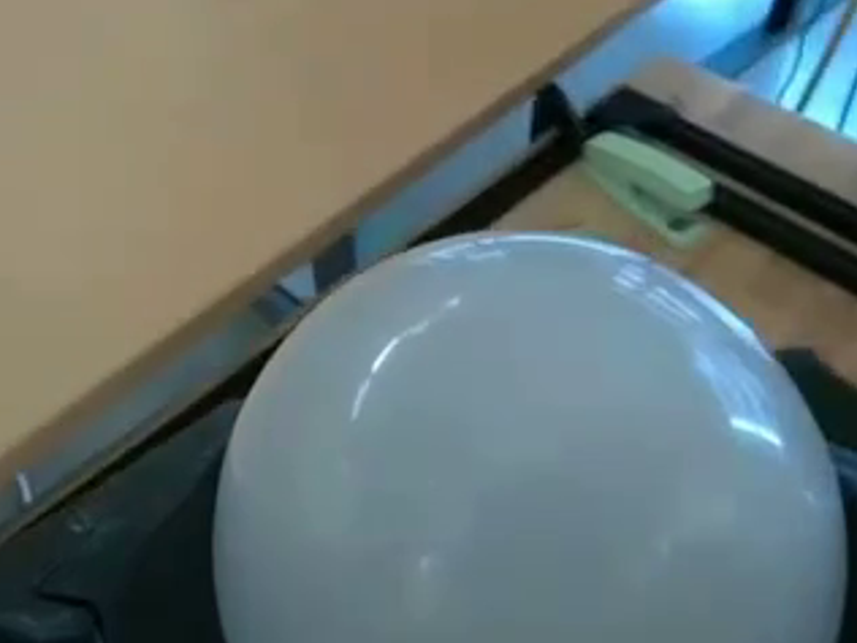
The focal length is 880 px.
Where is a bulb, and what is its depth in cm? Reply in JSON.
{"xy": [532, 511], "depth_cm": 6.9}
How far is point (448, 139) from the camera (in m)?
0.69
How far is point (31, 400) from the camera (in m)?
0.53
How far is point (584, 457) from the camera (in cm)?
6.9
